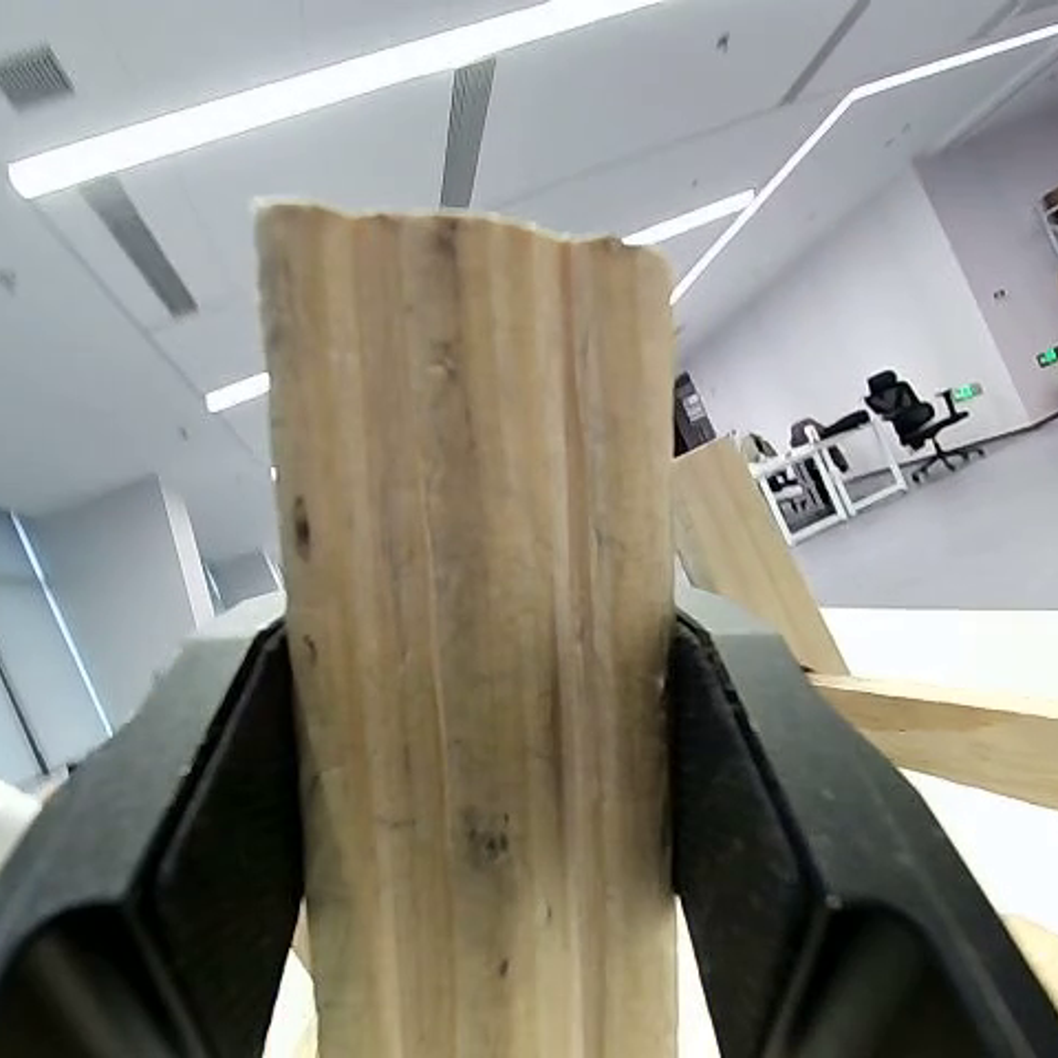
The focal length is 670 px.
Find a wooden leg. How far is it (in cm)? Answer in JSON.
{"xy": [474, 369], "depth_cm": 7.3}
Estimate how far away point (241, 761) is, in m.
0.065
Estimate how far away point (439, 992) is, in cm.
7.9
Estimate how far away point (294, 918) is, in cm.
7.6
